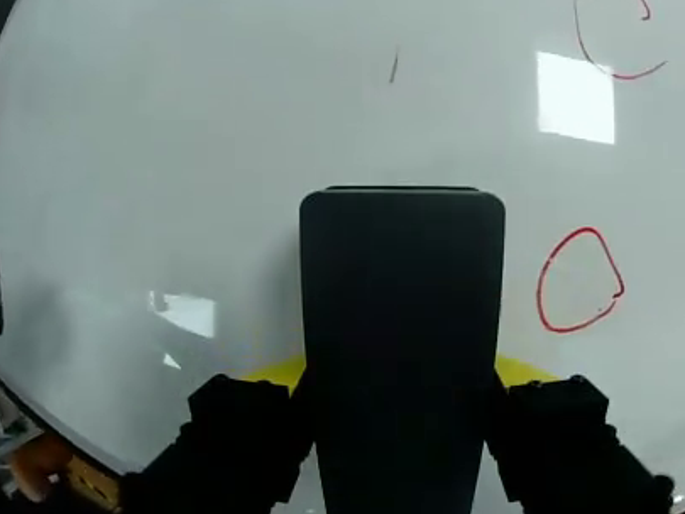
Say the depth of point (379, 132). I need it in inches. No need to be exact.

5 in or so.

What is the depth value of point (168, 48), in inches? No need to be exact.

Somewhere near 6 in.

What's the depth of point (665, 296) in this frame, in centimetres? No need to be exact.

Depth: 11 cm.

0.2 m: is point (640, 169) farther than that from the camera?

No.

